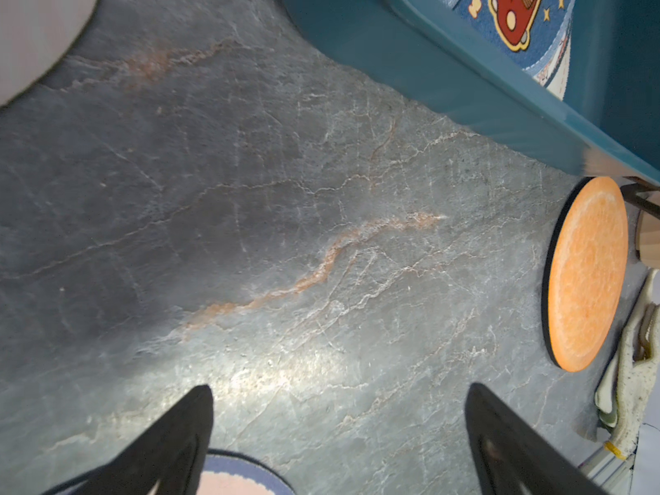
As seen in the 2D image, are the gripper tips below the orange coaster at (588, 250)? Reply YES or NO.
YES.
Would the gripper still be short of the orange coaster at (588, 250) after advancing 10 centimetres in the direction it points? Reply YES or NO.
YES.
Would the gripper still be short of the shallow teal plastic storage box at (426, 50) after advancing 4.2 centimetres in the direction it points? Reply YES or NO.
YES.
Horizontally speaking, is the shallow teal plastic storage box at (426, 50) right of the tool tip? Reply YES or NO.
YES.
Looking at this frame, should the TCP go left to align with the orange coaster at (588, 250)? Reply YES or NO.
NO.
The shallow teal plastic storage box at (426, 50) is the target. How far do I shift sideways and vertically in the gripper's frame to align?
Right 3.6 centimetres, up 10.2 centimetres.
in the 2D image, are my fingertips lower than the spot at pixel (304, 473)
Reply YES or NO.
NO.
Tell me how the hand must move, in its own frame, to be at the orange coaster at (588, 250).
Right 29.1 centimetres, down 5.8 centimetres, forward 21.3 centimetres.
